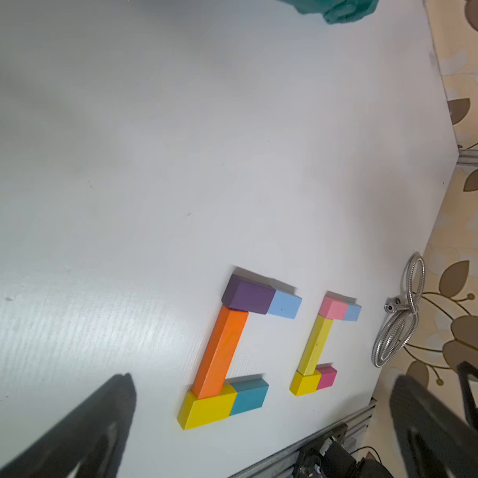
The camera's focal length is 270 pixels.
Wrist camera view: which way, up or down, to aim the gripper at the long yellow block at (x=201, y=410)?
A: up
B: down
B: down
What is the Euclidean distance from the gripper fingertips to the orange block at (x=230, y=322)?
A: 34.1 in
B: 15.6 in
C: 7.1 in
C: 7.1 in
Camera view: the long yellow block at (x=201, y=410) left or right of the gripper?
A: right
B: left
B: left
